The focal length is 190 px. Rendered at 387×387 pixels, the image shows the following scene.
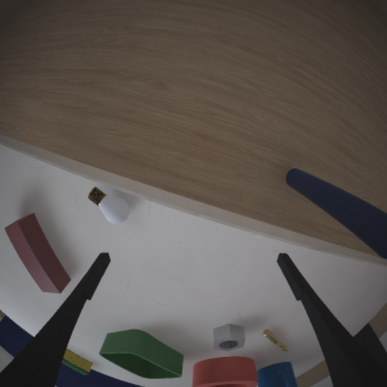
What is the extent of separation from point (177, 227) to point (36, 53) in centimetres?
131.8

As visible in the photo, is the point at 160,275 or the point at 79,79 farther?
the point at 79,79

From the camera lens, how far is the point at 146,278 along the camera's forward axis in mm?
169

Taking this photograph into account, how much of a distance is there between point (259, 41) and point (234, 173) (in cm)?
60.5

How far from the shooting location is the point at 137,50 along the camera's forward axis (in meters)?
0.62

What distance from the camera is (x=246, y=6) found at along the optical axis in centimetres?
52.3

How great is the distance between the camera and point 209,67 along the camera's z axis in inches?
25.27

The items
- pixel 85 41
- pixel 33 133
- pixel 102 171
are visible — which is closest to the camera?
pixel 102 171

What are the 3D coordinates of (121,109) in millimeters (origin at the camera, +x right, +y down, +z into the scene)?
(-311, -361, 710)

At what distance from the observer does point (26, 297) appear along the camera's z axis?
0.22 meters

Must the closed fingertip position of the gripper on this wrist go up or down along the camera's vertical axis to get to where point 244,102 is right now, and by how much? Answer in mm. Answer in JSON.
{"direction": "up", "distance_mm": 405}

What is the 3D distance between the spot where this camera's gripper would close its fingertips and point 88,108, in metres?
0.90

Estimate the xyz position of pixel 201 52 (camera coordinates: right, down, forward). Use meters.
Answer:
(0.029, -0.579, 0.621)

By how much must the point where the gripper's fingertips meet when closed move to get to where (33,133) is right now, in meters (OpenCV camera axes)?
(-0.904, -0.372, 0.658)

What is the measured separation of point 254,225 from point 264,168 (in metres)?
0.66

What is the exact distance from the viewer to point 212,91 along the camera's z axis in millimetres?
675

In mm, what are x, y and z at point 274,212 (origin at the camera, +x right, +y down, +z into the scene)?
(378, 87, 816)

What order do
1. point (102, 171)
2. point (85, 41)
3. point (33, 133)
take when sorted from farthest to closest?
point (33, 133) → point (85, 41) → point (102, 171)

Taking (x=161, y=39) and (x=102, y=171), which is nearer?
(x=102, y=171)

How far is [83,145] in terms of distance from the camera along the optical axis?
76.6 centimetres

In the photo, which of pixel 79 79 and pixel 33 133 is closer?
pixel 79 79

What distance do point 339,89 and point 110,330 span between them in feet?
3.80

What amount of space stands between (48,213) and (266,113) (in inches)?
30.77

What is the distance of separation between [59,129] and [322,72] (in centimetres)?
131.2

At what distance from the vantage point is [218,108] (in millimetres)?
694

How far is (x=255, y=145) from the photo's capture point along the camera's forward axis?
0.73 metres
